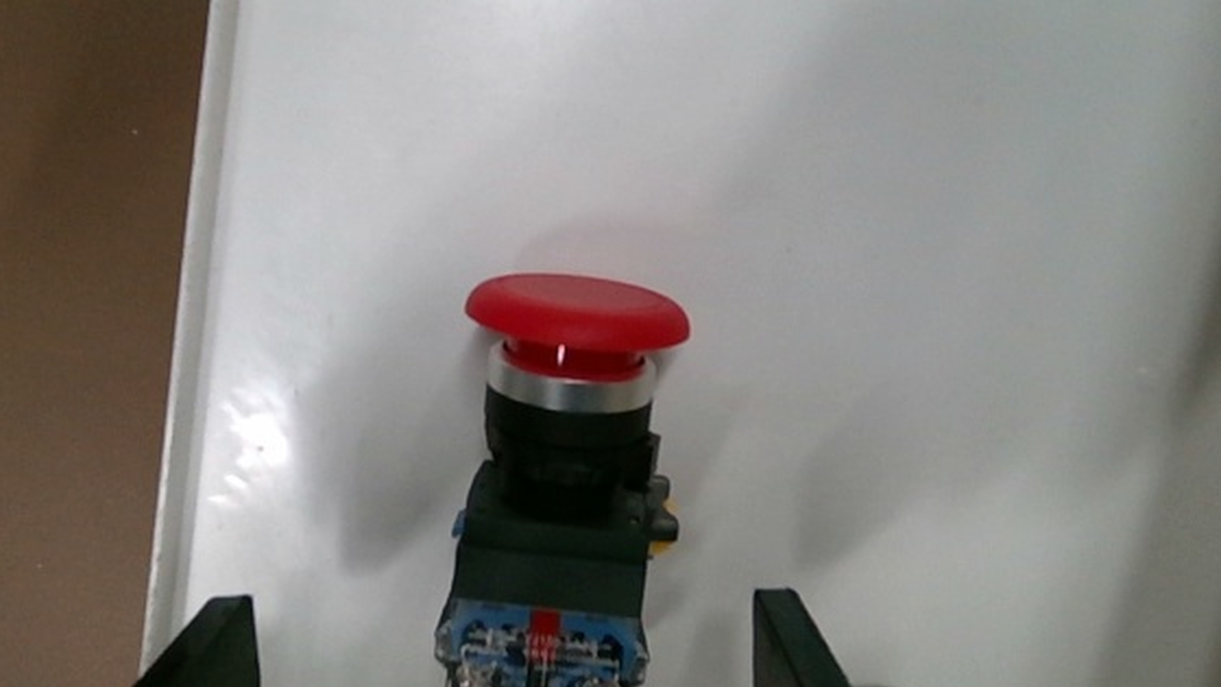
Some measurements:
the red cap long side	38 mm.
